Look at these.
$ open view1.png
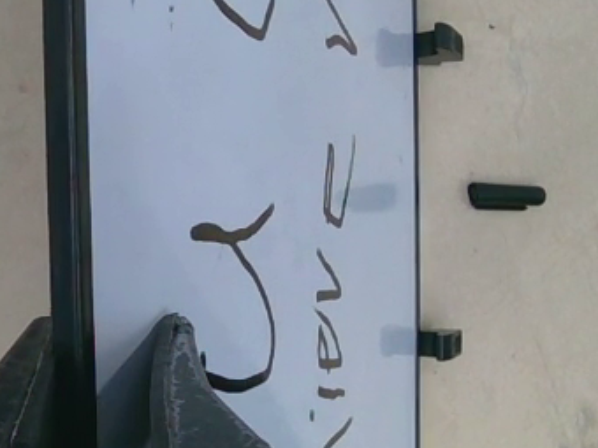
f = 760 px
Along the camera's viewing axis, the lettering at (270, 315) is 203 millimeters out.
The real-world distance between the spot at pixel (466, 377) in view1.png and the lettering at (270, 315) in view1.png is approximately 258 millimeters.
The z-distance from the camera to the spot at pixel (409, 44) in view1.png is 388 millimeters.
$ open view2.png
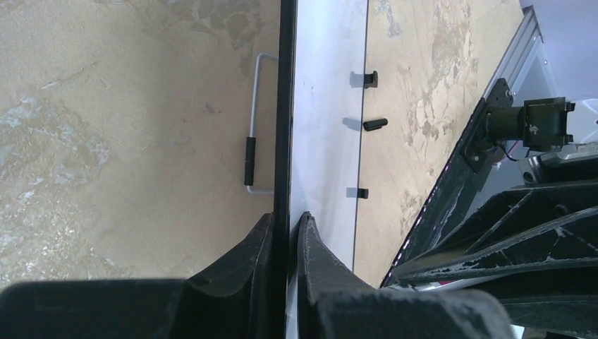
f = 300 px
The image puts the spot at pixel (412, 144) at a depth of 491 millimeters.
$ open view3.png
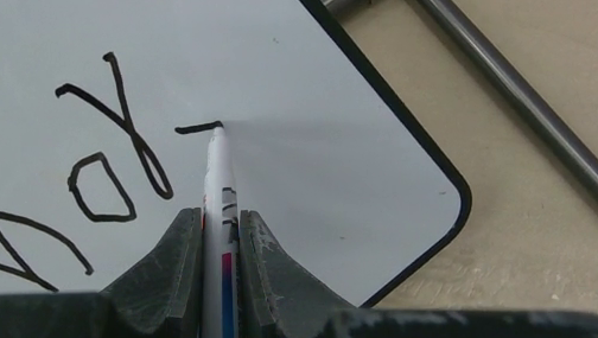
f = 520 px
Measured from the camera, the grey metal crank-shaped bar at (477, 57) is 268 millimeters away.
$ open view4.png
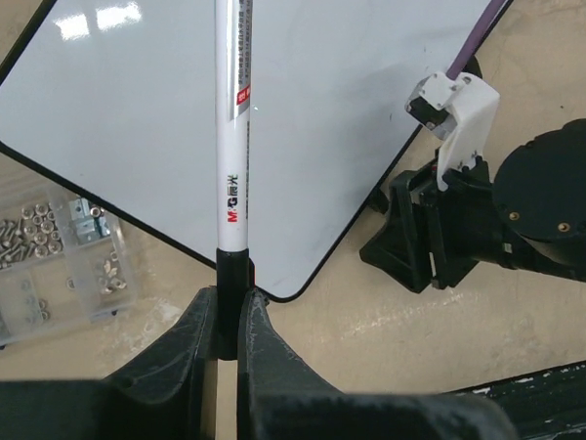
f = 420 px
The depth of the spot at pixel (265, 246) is 368 millimeters.
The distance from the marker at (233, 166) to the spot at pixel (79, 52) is 186 millimeters.
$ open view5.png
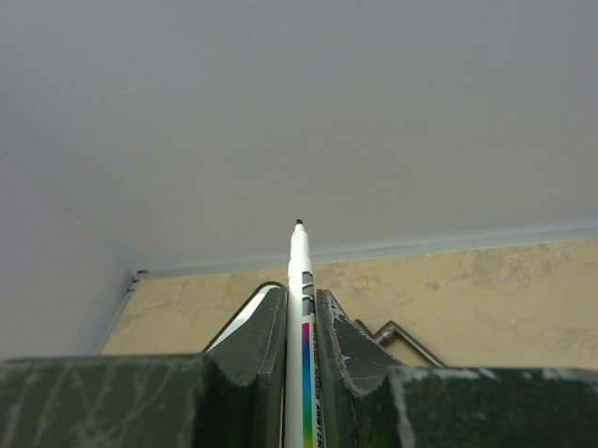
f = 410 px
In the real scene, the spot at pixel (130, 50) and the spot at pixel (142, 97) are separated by 78 millimeters, point to point.
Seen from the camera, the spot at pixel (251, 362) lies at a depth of 78 millimeters.
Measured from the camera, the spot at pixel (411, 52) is 515 millimeters away.
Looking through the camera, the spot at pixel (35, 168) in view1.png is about 345 millimeters away.
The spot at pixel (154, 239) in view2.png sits 291 millimeters from the camera.
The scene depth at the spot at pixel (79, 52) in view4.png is 246 millimeters.
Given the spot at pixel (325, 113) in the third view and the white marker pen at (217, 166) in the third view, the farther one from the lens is the spot at pixel (325, 113) in the third view.
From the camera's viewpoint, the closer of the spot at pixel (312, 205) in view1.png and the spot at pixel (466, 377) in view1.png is the spot at pixel (312, 205) in view1.png.
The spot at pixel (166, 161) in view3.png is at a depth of 189 millimeters.
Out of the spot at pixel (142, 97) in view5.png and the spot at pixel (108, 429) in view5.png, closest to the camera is the spot at pixel (108, 429) in view5.png.
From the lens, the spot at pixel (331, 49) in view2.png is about 158 millimeters away.
